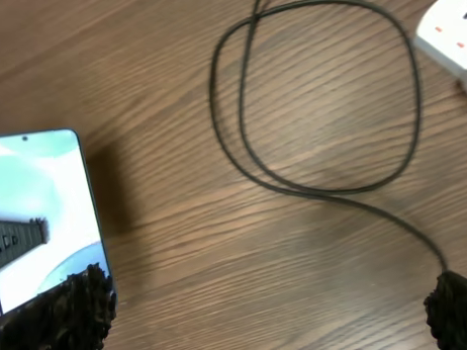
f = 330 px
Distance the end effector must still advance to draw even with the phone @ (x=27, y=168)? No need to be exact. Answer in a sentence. Depth-wise, along the approach, the phone @ (x=27, y=168) lies in front of the fingers by 0.16 m.
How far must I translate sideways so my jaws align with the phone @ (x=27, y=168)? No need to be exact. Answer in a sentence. Lining my fingers up with the phone @ (x=27, y=168) takes a sideways move of 0.20 m left.
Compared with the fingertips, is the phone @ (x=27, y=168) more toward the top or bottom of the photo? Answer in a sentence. The phone @ (x=27, y=168) is nearer the top of the photo than the fingertips.
